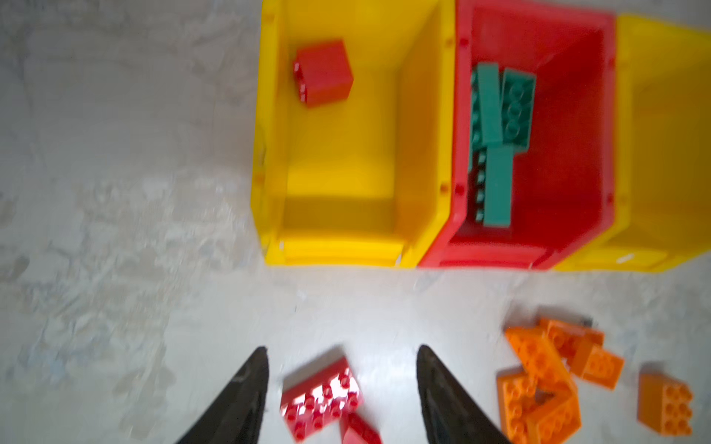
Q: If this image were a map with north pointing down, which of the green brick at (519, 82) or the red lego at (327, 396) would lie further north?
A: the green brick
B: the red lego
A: B: the red lego
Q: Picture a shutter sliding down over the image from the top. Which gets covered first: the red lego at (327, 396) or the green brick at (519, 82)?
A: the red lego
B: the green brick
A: B: the green brick
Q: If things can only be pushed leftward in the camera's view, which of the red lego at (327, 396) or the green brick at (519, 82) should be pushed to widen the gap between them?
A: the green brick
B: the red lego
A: B: the red lego
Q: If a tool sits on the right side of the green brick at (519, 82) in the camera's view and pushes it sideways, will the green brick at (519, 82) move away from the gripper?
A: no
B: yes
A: A: no
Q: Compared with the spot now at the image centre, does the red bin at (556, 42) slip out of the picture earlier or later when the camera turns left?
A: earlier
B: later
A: A: earlier
